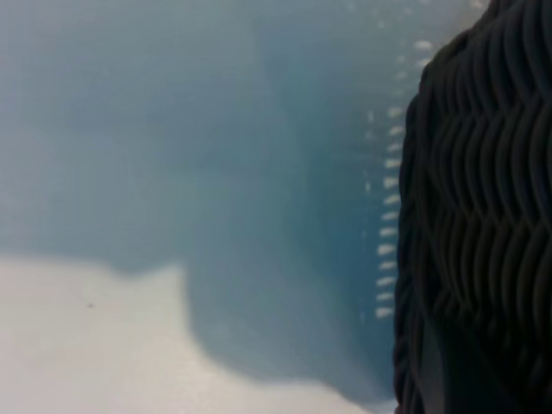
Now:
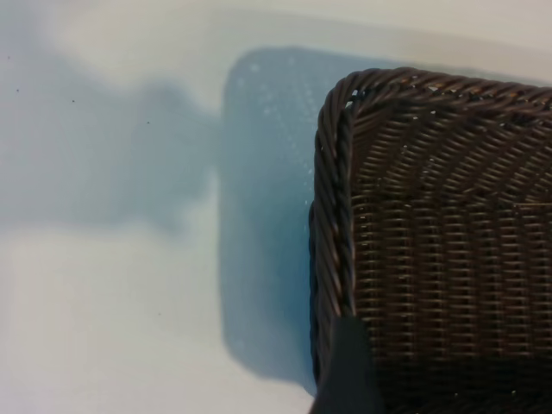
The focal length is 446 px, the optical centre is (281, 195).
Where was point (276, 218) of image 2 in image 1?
[343, 135]
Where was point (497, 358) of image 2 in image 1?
out of view
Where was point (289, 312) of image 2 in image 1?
[349, 307]
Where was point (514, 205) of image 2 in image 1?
out of view
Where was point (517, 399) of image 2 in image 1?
out of view
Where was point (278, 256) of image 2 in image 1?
[339, 208]
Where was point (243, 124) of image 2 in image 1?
out of view
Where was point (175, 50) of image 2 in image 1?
out of view
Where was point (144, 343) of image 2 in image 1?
[79, 377]
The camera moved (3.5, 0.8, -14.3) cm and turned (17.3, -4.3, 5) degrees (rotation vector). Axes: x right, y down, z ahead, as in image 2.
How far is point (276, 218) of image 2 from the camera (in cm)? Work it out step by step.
Same point in image 1: (343, 135)
Lens distortion: small
Corrected for the turn = (343, 135) rotated by (-17.3, 4.3, -5) degrees = (378, 264)
Parallax in x = 378 - 276 = 102 px
Pixels from centre = 378 - 281 = 97 px
Depth = (focal length * move right - pixels from centre * move ahead) / parallax = (446 * 3.5 - 97 * (-14.3)) / 102 = (1561 - (-1387.1)) / 102 = 2948.1 / 102 = 28.9 cm
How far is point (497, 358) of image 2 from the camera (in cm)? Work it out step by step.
Same point in image 1: out of view, so can't triangulate
Depth ≈ 29.5 cm
